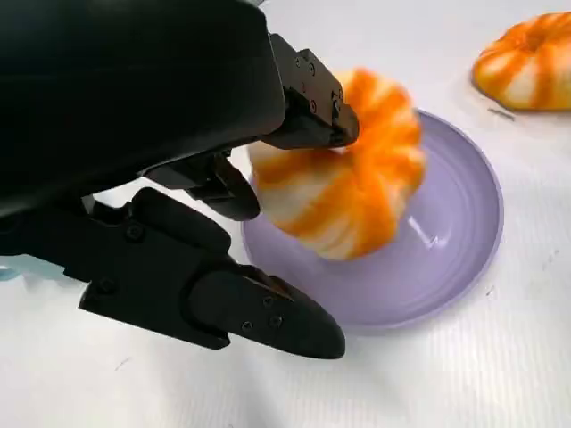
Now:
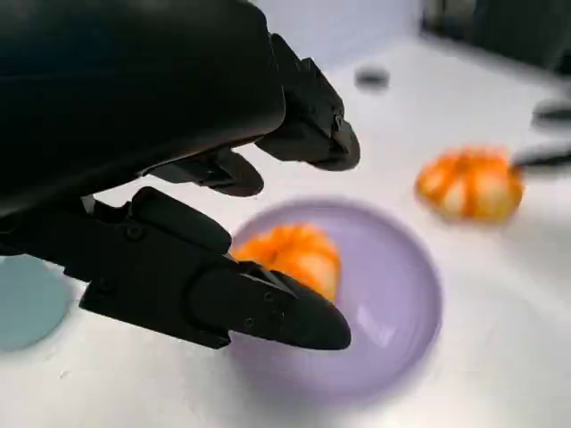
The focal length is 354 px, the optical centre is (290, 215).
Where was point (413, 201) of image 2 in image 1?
[468, 91]
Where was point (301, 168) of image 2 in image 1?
[332, 71]
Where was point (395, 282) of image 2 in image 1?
[445, 194]
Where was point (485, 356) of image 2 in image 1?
[552, 270]
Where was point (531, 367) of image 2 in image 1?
out of view
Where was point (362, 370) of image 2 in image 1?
[408, 292]
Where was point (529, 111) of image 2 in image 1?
out of view
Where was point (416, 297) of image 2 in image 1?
[470, 209]
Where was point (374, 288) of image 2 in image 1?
[420, 203]
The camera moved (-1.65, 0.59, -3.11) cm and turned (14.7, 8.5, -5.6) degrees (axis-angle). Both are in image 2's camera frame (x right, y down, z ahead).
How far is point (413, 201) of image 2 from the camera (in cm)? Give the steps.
Match in image 1: (468, 91)
Lens distortion: small
Corrected for the turn = (468, 91) rotated by (-14.7, -8.5, 5.6) degrees = (405, 204)
Shift in x = 405 − 413 = -8 px, too small to triangulate
Depth ≈ 40.1 cm
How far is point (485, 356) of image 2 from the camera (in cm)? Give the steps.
Match in image 1: (552, 270)
Lens distortion: small
Corrected for the turn = (552, 270) rotated by (-14.7, -8.5, 5.6) degrees = (485, 382)
Shift in y = 382 − 356 = 26 px
Pixels from centre = 382 − 215 = 167 px
Depth = (focal length × move down − pixels from centre × move ahead) ÷ shift = (354 × 0.59 − 167 × (-3.11)) ÷ 26 = (208.86 − (-519.37)) ÷ 26 = 728.23 ÷ 26 = 28.0 cm
